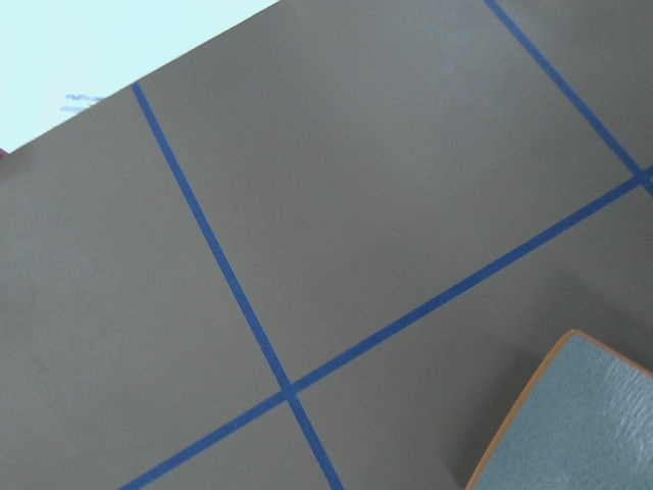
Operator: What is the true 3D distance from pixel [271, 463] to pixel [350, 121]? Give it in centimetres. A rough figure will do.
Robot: My estimate is 36 cm.
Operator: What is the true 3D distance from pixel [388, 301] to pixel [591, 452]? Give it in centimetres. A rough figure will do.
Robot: My estimate is 20 cm.
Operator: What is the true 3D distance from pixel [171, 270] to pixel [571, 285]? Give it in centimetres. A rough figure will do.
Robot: My estimate is 40 cm.
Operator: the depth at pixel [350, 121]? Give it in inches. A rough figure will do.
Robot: 21 in from the camera.
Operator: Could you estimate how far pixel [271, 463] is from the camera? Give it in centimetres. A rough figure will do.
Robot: Its depth is about 43 cm.
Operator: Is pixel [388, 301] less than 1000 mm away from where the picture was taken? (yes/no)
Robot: yes
